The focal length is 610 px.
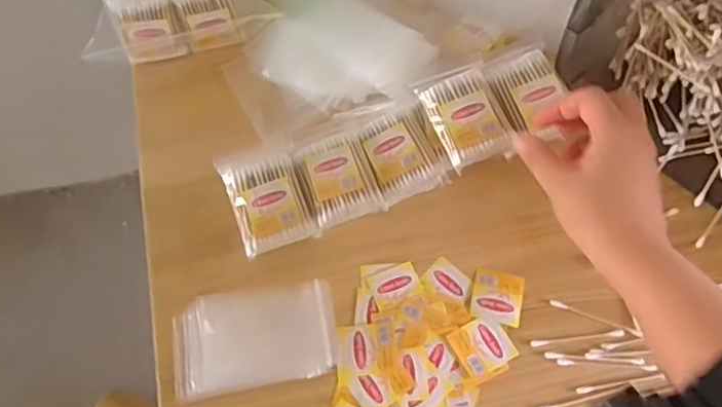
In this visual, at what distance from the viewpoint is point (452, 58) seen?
56.3cm

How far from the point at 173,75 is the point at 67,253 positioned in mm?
684

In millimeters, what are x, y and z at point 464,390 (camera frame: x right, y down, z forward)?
(78, 140, 452)

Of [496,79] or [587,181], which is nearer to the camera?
[587,181]

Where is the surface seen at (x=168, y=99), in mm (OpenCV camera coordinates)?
(-181, -98, 570)

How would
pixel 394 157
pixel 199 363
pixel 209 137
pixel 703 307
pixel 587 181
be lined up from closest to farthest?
pixel 703 307 → pixel 587 181 → pixel 199 363 → pixel 394 157 → pixel 209 137

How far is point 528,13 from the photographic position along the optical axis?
0.572 m

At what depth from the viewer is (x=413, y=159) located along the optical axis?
50.3cm

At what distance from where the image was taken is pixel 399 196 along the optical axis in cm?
49.7

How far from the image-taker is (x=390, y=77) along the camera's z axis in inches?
21.65

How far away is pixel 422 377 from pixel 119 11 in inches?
16.18

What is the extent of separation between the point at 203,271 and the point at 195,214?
56 mm

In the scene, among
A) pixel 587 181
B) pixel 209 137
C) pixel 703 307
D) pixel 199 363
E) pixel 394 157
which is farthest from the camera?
pixel 209 137

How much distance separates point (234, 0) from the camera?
21.84 inches

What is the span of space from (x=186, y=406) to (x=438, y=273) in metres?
0.221

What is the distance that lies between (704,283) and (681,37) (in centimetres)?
27.4

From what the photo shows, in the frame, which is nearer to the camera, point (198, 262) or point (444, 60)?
point (198, 262)

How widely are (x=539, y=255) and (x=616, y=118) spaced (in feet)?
0.503

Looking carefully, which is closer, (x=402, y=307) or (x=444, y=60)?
(x=402, y=307)

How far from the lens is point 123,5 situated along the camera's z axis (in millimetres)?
539

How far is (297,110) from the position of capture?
22.05 inches

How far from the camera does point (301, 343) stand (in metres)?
0.466

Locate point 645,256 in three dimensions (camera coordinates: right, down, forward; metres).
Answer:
(0.164, 0.031, 0.349)
